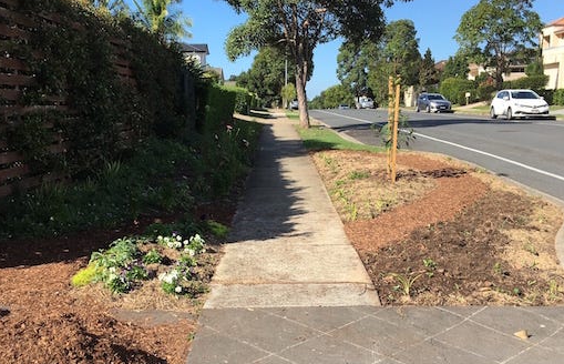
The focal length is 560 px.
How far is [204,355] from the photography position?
3.36 metres

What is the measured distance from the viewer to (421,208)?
278 inches

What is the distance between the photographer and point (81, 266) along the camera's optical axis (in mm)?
4790

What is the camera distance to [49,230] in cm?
563

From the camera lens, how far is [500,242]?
5.62m

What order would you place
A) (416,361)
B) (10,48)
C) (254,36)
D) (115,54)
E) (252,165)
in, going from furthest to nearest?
(254,36) > (252,165) > (115,54) > (10,48) > (416,361)

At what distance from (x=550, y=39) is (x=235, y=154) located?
65945 mm

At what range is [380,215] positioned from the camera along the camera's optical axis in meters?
6.79

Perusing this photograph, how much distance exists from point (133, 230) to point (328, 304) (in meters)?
2.62

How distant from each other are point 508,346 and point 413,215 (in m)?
3.19

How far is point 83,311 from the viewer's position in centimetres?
386

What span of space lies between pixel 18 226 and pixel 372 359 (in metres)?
3.90

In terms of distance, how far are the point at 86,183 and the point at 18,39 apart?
1.83m

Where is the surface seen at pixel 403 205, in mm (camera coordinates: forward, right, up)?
(7206, 1580, -309)

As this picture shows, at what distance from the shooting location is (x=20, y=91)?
19.8 ft

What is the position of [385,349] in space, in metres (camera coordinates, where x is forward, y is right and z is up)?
(3.49, 0.65, -1.05)

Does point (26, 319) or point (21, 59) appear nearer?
point (26, 319)

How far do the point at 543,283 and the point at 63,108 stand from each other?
5.68 meters

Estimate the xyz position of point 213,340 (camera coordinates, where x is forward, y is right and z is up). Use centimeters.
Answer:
(356, -44, -101)

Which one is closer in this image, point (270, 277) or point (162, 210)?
point (270, 277)

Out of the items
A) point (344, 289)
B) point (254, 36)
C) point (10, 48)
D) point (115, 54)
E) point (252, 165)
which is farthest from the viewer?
point (254, 36)

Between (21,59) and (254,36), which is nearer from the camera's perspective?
(21,59)

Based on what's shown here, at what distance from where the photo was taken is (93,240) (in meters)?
5.56
